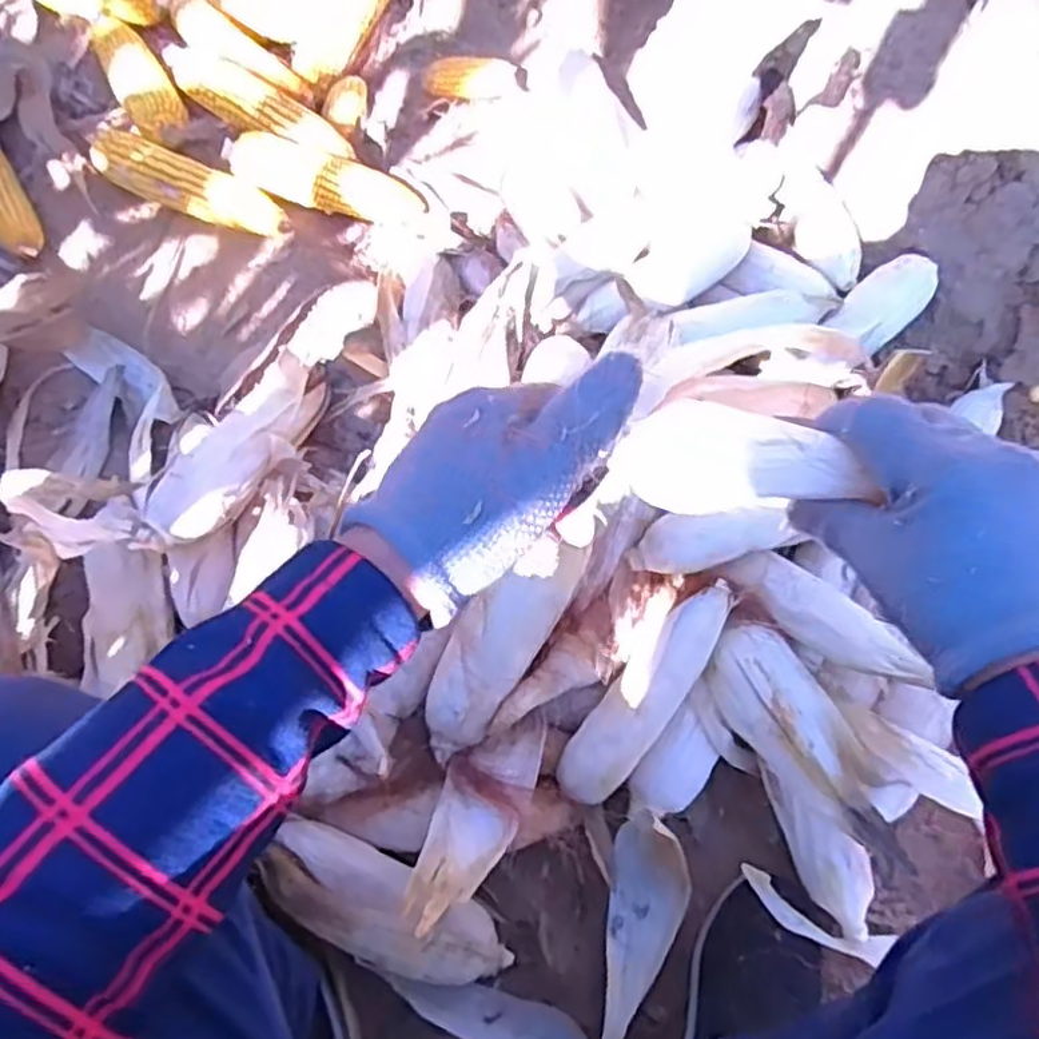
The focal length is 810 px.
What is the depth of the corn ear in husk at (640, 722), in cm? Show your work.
Edge pixels: (728, 587), (569, 798)
Real size ≈ 20.1 cm
Apparent size = sqrt((728 - 569)^2 + (798 - 587)^2) = 264 px
Depth = focal length * real size / apparent size = 810 * 20.1 / 264 = 61.7 cm
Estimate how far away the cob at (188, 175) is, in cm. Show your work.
Edge pixels: (90, 141), (285, 225)
Real size ≈ 20.5 cm
Apparent size = sqrt((285 - 90)^2 + (225 - 141)^2) = 212 px
Depth = focal length * real size / apparent size = 810 * 20.5 / 212 = 78.3 cm
